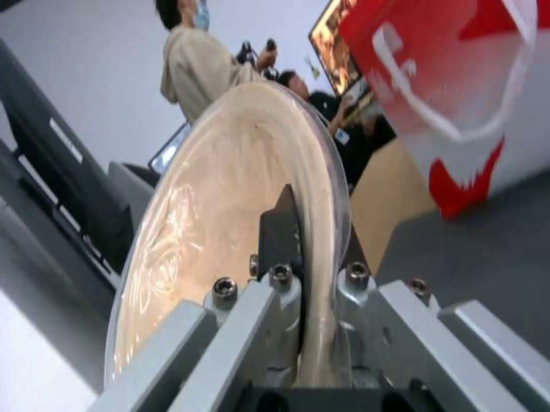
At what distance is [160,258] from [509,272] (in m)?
0.349

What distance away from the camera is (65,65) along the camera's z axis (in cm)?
243.5

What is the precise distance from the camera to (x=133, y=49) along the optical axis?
104.67 inches

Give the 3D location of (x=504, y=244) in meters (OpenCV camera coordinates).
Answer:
(0.269, 0.036, 0.319)

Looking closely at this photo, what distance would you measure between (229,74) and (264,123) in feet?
3.678

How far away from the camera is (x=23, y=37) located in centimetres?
239.2

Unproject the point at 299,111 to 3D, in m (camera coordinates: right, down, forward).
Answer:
(0.013, -0.036, 0.142)

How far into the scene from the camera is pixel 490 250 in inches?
12.93

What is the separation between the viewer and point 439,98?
32.2 centimetres

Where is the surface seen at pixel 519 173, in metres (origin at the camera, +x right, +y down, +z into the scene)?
(0.292, -0.026, 0.324)

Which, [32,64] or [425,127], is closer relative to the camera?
[425,127]

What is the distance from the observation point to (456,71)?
0.297 metres

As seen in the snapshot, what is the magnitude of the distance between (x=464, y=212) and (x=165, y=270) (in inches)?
16.22

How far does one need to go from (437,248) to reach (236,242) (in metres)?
0.347

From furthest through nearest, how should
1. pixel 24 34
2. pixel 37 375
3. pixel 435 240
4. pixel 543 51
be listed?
pixel 24 34
pixel 37 375
pixel 435 240
pixel 543 51

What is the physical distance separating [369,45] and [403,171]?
0.375 metres

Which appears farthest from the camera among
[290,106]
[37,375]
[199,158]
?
[37,375]

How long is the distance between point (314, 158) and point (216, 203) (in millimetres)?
82

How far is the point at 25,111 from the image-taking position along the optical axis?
1.886 feet

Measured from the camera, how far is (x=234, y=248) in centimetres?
17.5

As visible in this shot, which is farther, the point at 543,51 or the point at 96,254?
the point at 96,254

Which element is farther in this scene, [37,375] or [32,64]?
[32,64]

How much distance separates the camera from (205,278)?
177mm
